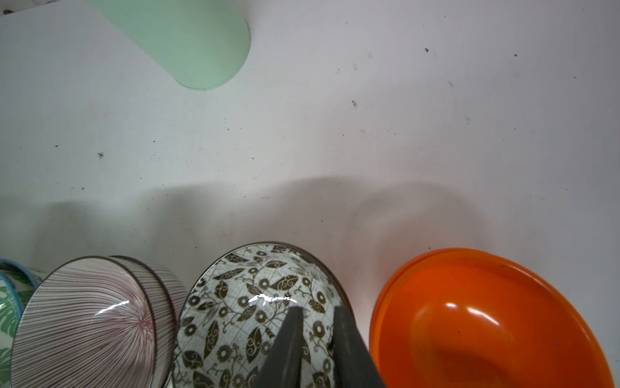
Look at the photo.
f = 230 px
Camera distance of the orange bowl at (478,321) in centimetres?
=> 15.9
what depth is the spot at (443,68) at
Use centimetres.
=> 21.7
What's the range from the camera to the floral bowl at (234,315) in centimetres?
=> 17.9
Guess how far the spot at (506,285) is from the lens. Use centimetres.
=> 13.7
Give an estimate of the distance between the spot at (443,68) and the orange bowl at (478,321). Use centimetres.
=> 20.7
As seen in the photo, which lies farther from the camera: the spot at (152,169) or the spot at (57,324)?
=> spot at (152,169)
